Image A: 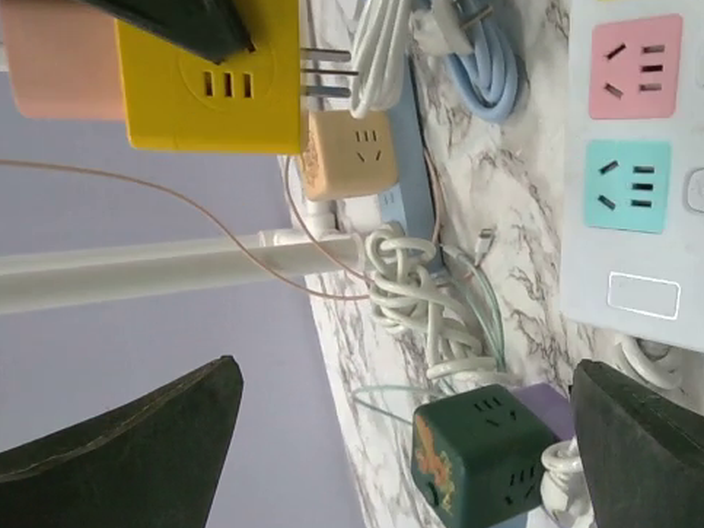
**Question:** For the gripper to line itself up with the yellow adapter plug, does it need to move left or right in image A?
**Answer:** Left.

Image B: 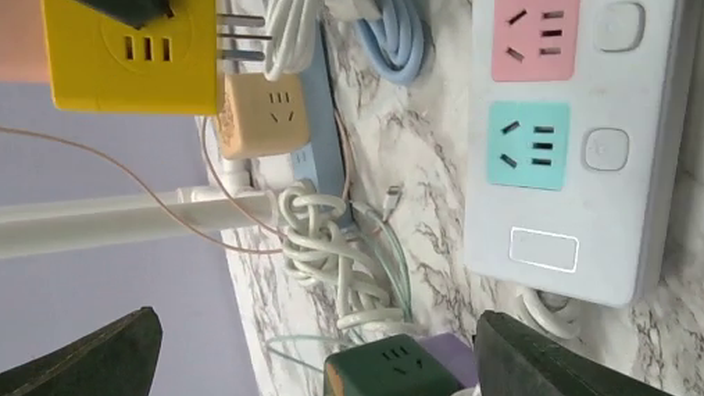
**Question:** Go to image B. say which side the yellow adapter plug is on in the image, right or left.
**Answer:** Left.

